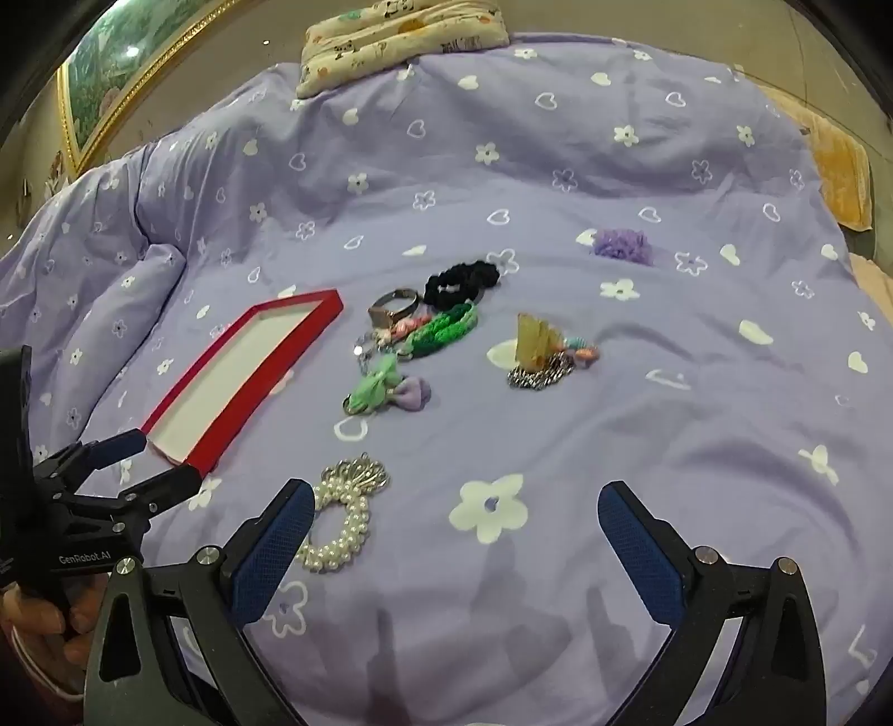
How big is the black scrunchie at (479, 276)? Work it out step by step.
Physical size ≈ 8.5 cm
Edges: (423, 296), (498, 272)
Apparent size = sqrt((498 - 423)^2 + (296 - 272)^2) = 79 px
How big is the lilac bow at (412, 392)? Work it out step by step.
Physical size ≈ 3.0 cm
Edges: (399, 406), (425, 380)
Apparent size = sqrt((425 - 399)^2 + (406 - 380)^2) = 37 px
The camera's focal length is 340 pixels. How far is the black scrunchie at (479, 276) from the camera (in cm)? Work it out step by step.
Distance = focal length * physical size / apparent size = 340 * 8.5 / 79 = 36.6 cm
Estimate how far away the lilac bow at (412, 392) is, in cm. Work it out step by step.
Distance = focal length * physical size / apparent size = 340 * 3.0 / 37 = 27.6 cm
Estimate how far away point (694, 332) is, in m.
0.253
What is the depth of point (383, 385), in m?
0.273
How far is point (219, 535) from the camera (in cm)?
19.5
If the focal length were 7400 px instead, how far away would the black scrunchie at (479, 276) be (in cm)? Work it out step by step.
Distance = focal length * physical size / apparent size = 7400 * 8.5 / 79 = 796.2 cm
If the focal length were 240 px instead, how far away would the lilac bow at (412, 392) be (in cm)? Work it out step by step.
Distance = focal length * physical size / apparent size = 240 * 3.0 / 37 = 19.5 cm
